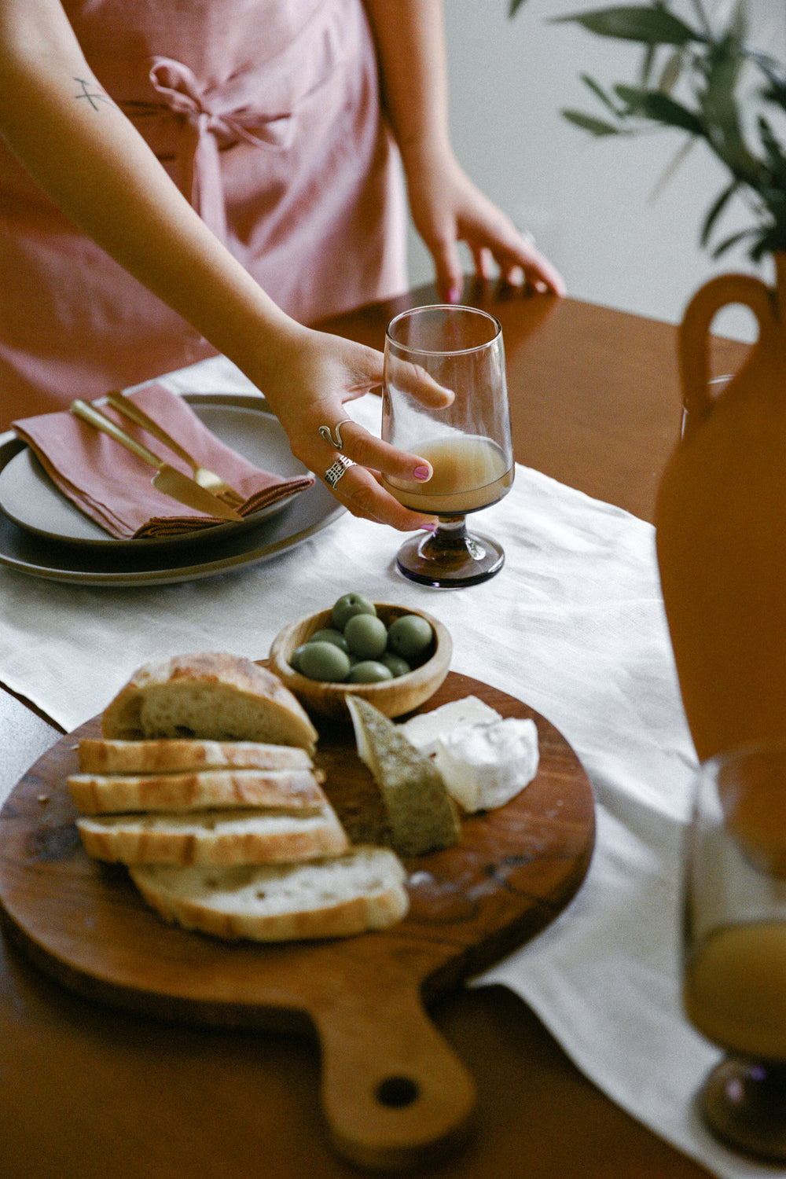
hmm, the stemmed wine glass at pixel x=448, y=436 or the small wooden bowl at pixel x=374, y=693, which one is actually larger -> The stemmed wine glass.
open gripper how much for the white rind cheese at pixel x=488, y=762? -> 5.2 centimetres.
To pick up the stemmed wine glass at pixel x=448, y=436, how wide is it across? -> 7.4 centimetres.
So how far is the white rind cheese at pixel x=488, y=762 from the stemmed wine glass at pixel x=448, y=436? -> 26.0 centimetres.
the depth at the small wooden bowl at pixel x=374, y=693? -> 81.6 centimetres.
The white rind cheese at pixel x=488, y=762 and the stemmed wine glass at pixel x=448, y=436: which one is nearer to the camera? -> The white rind cheese.
